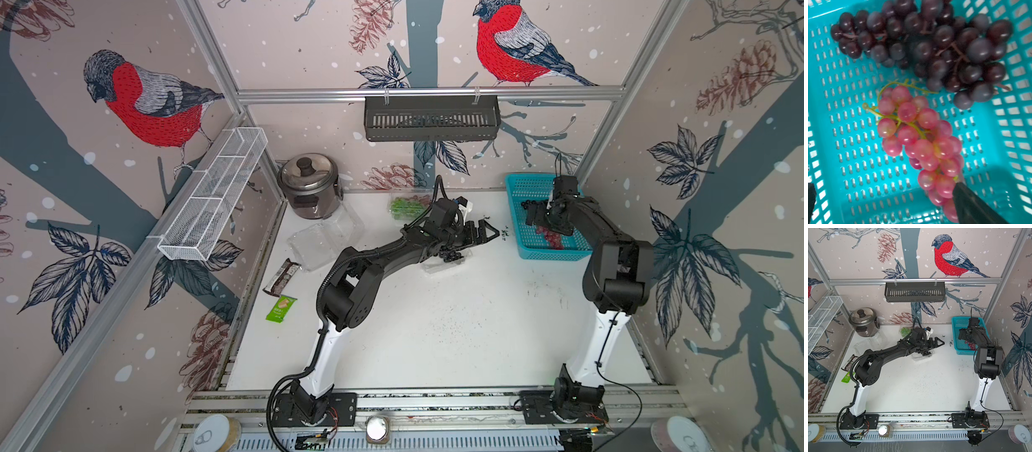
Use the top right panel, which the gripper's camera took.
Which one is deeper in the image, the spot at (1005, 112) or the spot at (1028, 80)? spot at (1005, 112)
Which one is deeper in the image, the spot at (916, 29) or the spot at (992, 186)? spot at (992, 186)
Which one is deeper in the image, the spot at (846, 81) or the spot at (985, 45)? spot at (846, 81)
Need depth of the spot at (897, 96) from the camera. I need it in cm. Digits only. 13.9
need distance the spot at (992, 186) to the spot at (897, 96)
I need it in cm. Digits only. 14.5
